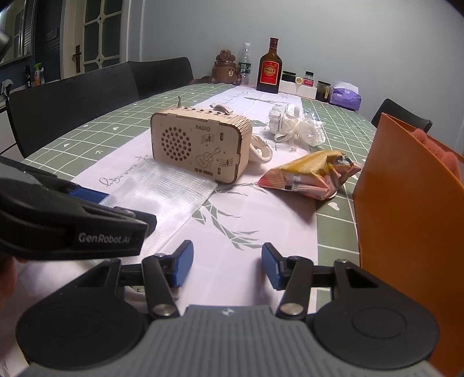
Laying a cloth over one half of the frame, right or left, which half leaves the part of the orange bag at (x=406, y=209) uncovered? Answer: left
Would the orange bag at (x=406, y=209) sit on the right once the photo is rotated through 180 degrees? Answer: no
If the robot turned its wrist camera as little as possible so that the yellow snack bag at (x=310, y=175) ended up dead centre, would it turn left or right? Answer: right
